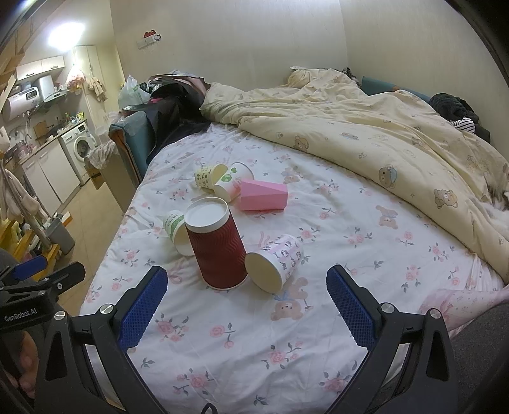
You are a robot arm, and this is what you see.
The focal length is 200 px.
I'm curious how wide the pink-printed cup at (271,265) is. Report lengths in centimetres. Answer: Approx. 5.5cm
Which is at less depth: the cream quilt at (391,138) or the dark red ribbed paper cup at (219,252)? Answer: The dark red ribbed paper cup
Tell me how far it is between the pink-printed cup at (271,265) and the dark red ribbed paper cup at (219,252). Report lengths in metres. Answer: Approx. 0.068m
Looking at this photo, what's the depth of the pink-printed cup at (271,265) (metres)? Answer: Approx. 0.241m
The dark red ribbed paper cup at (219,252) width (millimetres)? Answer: Approx. 65mm
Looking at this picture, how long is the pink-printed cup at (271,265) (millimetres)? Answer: Approx. 88mm
